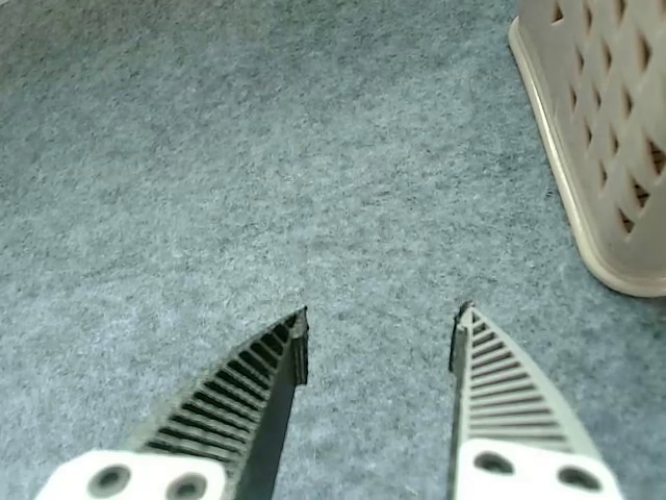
(1) How much distance separates the camera from the spot at (329,297)? Roughly is fine. Write numbers in words.
Solution: Nineteen centimetres
(2) How much distance separates the camera from the spot at (390,232)? Roughly is fine. Write numbers in words.
Solution: Nineteen centimetres
(3) How much distance separates the camera from the spot at (617,132)? Roughly is fine. Write numbers in words.
Solution: Twelve centimetres
(4) How much distance separates the camera from the spot at (377,42)? Roughly is fine. Write numbers in words.
Solution: Twenty-four centimetres
(5) How much distance separates the camera from the spot at (387,315)? Roughly is fine. Write numbers in words.
Solution: Eighteen centimetres
(6) How much distance separates the camera from the spot at (479,36)? Roughly is fine. Write numbers in words.
Solution: Twenty-two centimetres
(7) How far is the spot at (329,297) away from the spot at (390,232)? Roughly is fine. Write numbers in words.
Solution: Four centimetres
